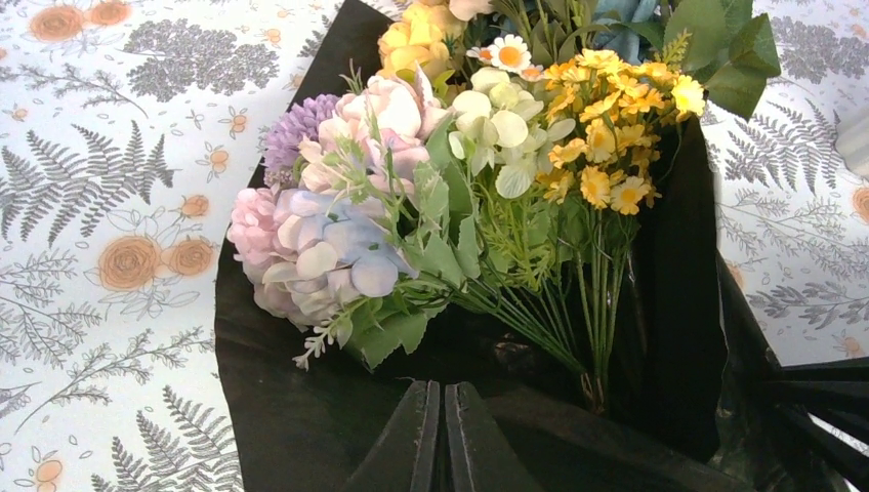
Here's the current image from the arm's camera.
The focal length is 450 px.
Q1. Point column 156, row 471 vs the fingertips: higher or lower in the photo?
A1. Point column 156, row 471 is lower in the photo.

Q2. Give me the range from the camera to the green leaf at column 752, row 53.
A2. That's 25.5 cm.

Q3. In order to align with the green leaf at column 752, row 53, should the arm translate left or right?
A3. Going by the photo, right.

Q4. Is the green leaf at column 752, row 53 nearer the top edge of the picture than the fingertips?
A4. Yes.

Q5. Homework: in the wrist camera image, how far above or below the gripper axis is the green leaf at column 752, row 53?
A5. 6.4 cm up in the wrist view.

